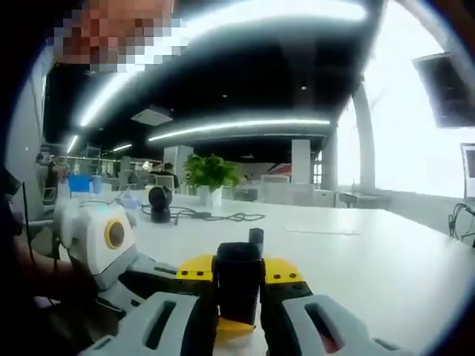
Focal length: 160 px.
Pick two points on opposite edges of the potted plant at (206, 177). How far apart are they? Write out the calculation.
True size ≈ 24.9 cm
Edge pixels: (196, 191), (222, 159)
Apparent size = sqrt((222 - 196)^2 + (191 - 159)^2) = 41 px
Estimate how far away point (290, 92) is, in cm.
263.6
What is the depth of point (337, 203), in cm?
217.3
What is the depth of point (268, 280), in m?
0.07
